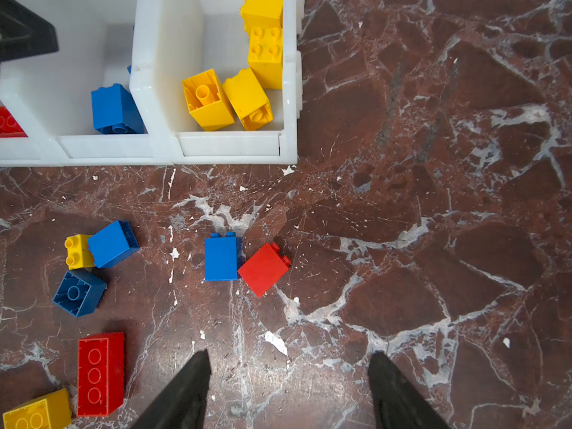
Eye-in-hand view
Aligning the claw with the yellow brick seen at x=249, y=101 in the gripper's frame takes 0.037 m left and 0.077 m up.
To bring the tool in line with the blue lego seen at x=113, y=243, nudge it left.
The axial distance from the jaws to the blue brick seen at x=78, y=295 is 0.123 m.
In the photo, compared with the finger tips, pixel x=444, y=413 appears lower.
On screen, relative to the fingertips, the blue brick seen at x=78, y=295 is higher.
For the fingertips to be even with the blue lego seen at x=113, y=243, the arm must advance 0.151 m.
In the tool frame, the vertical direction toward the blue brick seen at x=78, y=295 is down.
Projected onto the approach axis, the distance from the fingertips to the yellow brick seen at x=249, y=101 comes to 0.188 m.
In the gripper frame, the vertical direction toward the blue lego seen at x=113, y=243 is down.
